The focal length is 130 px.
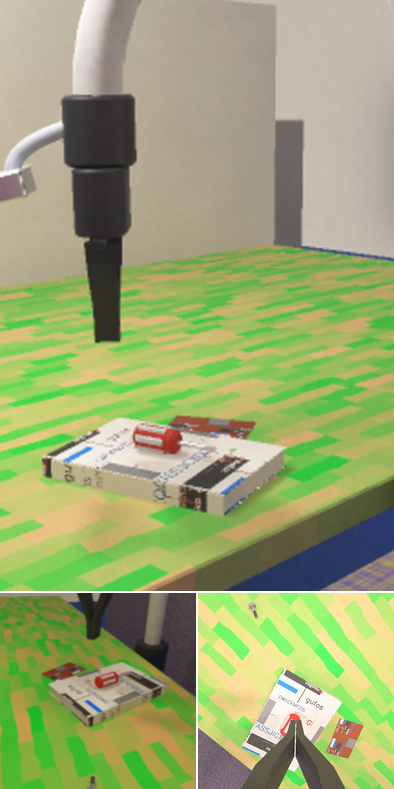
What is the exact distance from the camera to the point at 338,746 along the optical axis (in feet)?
0.908

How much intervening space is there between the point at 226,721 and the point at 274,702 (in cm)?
11.6

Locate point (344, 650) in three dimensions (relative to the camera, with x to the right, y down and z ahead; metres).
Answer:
(0.088, -0.074, 0.232)

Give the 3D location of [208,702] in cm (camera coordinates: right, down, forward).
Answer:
(-17.4, 2.3, 25.3)

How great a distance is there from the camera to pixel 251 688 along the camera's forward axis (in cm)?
24.7

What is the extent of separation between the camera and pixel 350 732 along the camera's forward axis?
0.883 feet

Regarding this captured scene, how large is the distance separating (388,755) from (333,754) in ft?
0.404

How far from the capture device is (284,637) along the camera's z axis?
0.226m

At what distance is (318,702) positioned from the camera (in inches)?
9.25

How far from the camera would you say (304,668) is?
0.239m

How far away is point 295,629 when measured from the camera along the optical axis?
224mm

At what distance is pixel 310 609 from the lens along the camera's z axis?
216 millimetres

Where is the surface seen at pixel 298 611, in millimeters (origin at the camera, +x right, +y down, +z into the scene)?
(4, -135, 217)

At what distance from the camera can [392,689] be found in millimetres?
249

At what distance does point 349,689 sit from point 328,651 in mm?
86
